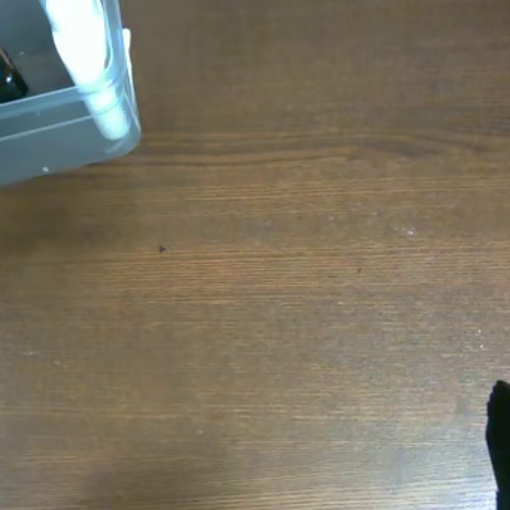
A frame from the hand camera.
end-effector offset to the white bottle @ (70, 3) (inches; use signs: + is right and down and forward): [-3.3, -3.1, 8.9]
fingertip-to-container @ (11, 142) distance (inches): 10.9
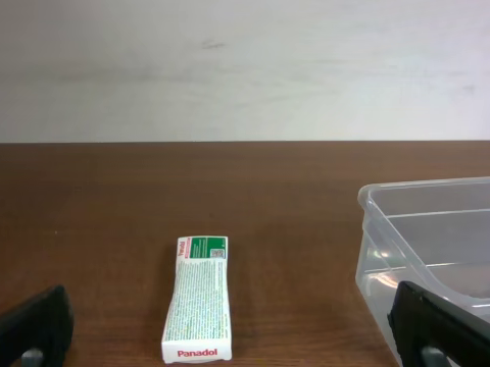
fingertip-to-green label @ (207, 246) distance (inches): 9.0
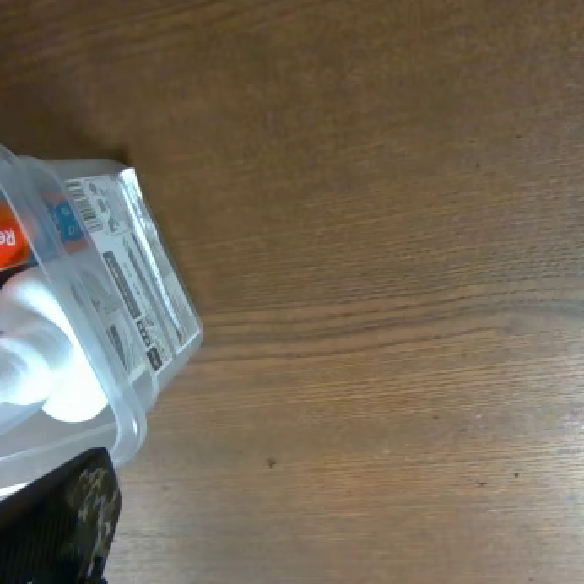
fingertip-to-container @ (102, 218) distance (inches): 7.5
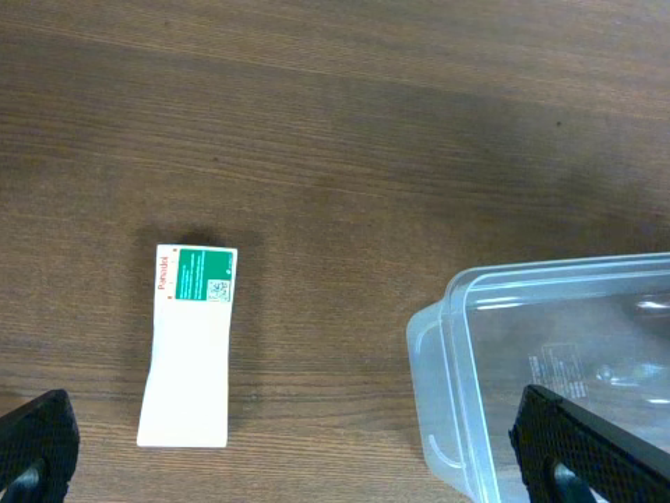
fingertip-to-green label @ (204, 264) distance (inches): 8.0
